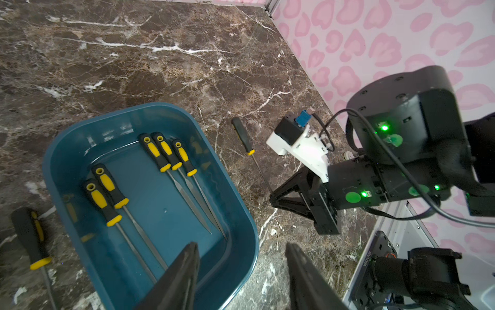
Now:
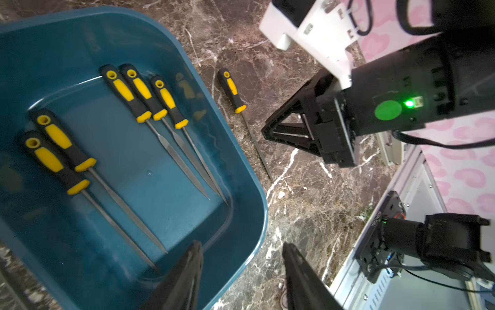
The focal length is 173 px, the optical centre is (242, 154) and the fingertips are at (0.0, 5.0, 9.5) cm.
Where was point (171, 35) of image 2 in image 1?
[188, 113]
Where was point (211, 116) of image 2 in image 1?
[214, 166]
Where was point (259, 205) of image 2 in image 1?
[252, 237]
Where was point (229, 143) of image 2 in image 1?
[228, 187]
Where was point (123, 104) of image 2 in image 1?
[151, 159]
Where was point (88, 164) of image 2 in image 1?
[123, 203]
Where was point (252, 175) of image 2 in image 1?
[246, 213]
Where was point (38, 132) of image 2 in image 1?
[94, 179]
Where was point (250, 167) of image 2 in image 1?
[245, 207]
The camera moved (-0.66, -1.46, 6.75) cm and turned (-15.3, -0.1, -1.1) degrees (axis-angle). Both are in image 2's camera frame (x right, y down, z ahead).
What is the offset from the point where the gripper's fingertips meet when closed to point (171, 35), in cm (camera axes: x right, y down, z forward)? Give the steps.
Match in image 1: (188, 113)
Lens distortion: small, but non-square pixels can throw off triangulation
Estimated depth ≈ 16.3 cm
Right of the camera ≈ -6.6 cm
Down from the camera ≈ -10.4 cm
Offset = (right, down, depth) − fingertips = (-6.6, -10.4, 16.3) − (0.0, 5.0, 9.5) = (-6.6, -15.4, 6.8) cm
Between the fingers? no
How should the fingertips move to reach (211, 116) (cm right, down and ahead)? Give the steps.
Match in image 1: (214, 166)
Lens distortion: small
Without the rotation = (214, 166) rotated by (15.3, 0.1, 1.1) degrees = (214, 119)
Parallax in x = 214 − 211 = 3 px, too small to triangulate
Estimated depth ≈ 18.2 cm
Right of the camera ≈ -3.2 cm
Down from the camera ≈ -3.7 cm
Offset = (right, down, depth) − fingertips = (-3.2, -3.7, 18.2) − (0.0, 5.0, 9.5) = (-3.2, -8.7, 8.7) cm
Between the fingers? no
